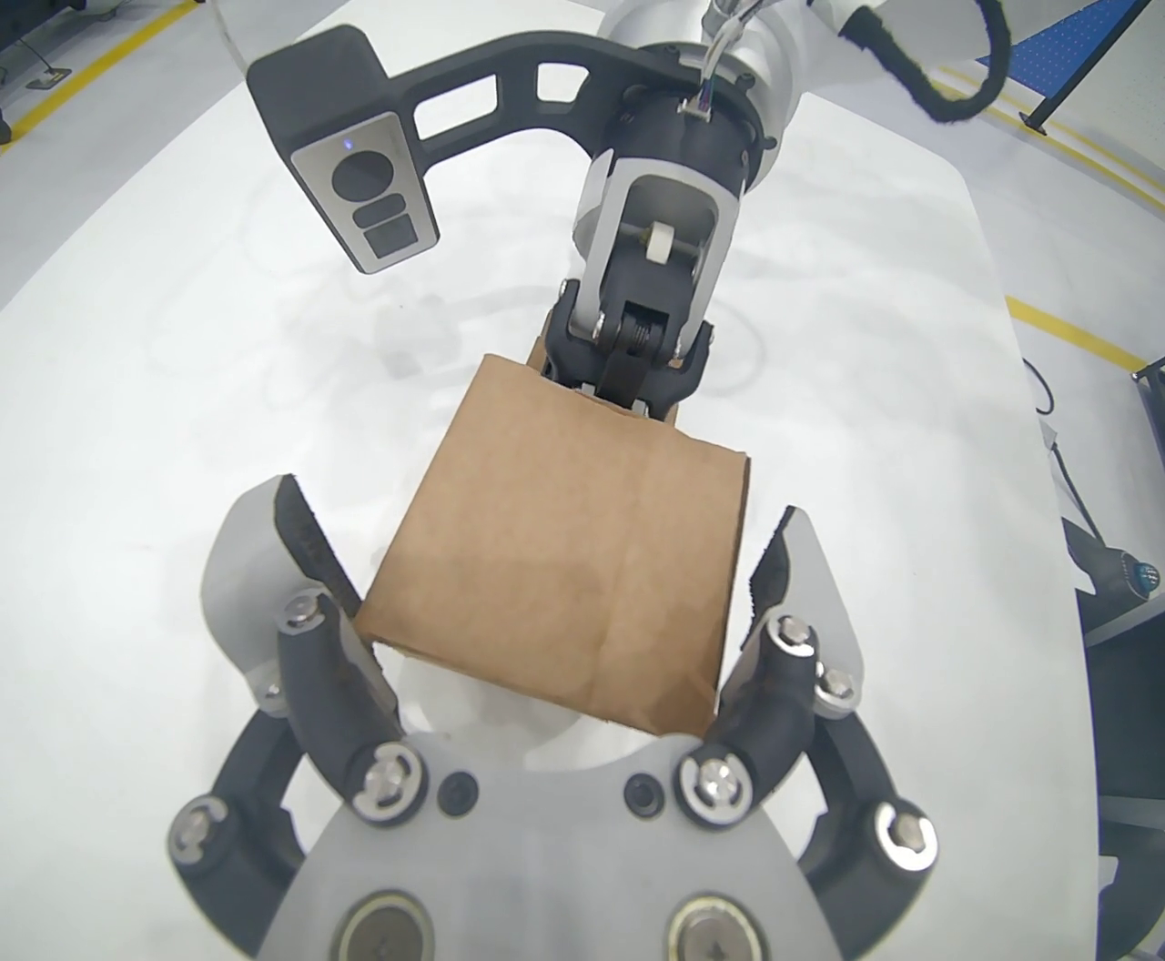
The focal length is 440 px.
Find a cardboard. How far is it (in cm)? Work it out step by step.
Position in the image: (560, 559)
Edges: (416, 492), (728, 600)
Size in the image = √((728 − 416)² + (600 − 492)²) = 330 px
Actual size ≈ 7.8 cm
Depth = focal length × actual size ÷ size in the image = 440 × 7.8 ÷ 330 = 10.4 cm
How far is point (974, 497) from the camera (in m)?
0.239
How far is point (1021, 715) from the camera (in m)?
0.192
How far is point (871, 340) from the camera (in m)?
0.273
